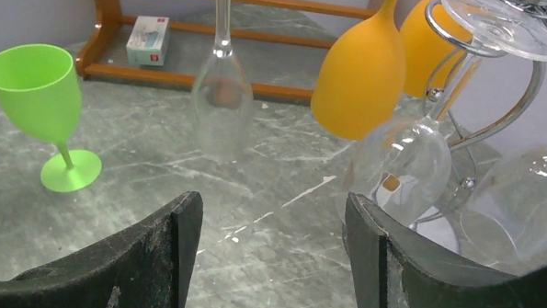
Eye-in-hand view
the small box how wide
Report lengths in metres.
~0.064 m.
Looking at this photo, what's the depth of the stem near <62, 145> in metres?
~0.480 m.
